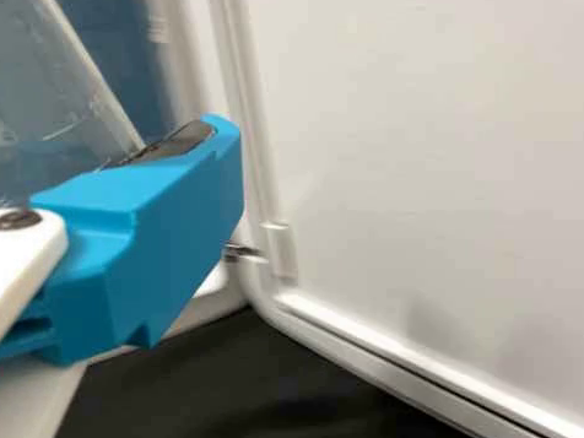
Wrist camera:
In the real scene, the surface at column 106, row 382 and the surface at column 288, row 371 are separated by 118 millimeters, point to point.
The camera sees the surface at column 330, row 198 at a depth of 267 millimeters.
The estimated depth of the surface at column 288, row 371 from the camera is 319 millimeters.
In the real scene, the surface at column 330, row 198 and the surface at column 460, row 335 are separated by 89 millimeters, point to point.
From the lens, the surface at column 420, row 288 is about 246 millimeters away.
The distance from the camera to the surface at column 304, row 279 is 309 millimeters.
